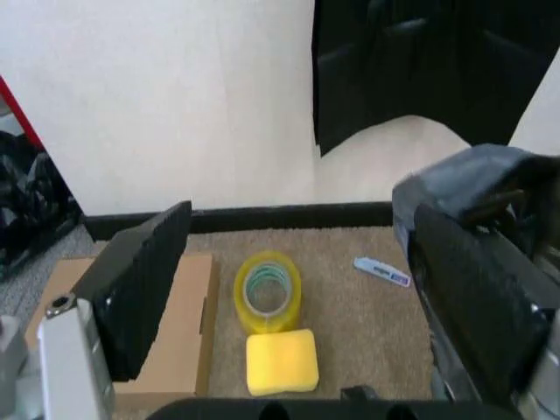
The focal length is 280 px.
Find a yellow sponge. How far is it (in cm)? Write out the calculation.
Position in the image: (281, 358)
Edges: (247, 366), (316, 359)
Size in pixels = sqrt((316 - 247)^2 + (366 - 359)^2) = 69 px
Actual size ≈ 11.0 cm
Depth = focal length * actual size / size in pixels = 280 * 11.0 / 69 = 44.6 cm
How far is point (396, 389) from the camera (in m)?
0.453
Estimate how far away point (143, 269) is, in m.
0.089
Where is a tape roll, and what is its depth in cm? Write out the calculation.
Position in the image: (273, 266)
Edges: (233, 294), (300, 290)
Size in pixels = sqrt((300 - 233)^2 + (294 - 290)^2) = 67 px
Actual size ≈ 11.7 cm
Depth = focal length * actual size / size in pixels = 280 * 11.7 / 67 = 48.9 cm
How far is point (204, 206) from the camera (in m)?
0.588
